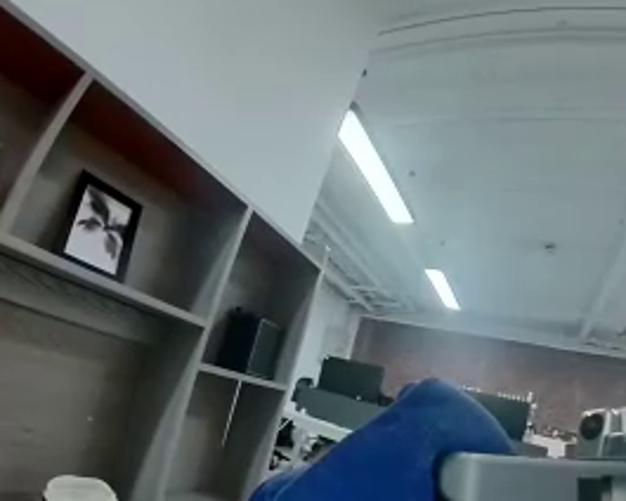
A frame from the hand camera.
I'm wondering how far the spot at pixel x=218, y=320 is from the spot at pixel x=530, y=187. Measure in metres. Leave out the unit.
2.8

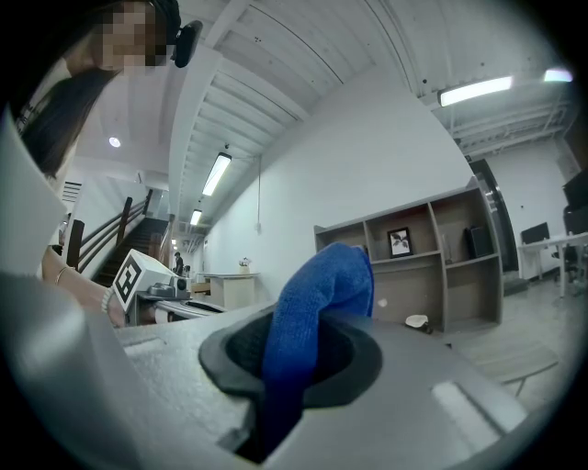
I'm wondering how far the spot at pixel x=399, y=278 is from the spot at pixel x=213, y=129. Measure in metres. Leave out the unit.
2.6

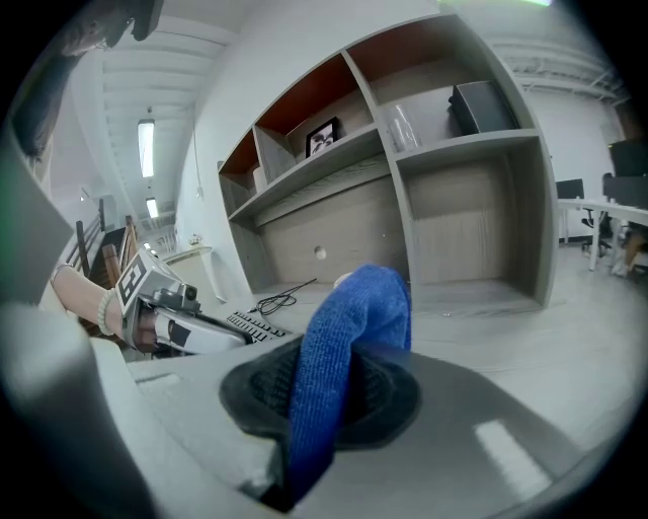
I'm wondering how far the spot at pixel x=432, y=224 is from the spot at pixel x=353, y=216. Measure in metres. Leave out the unit.
0.2

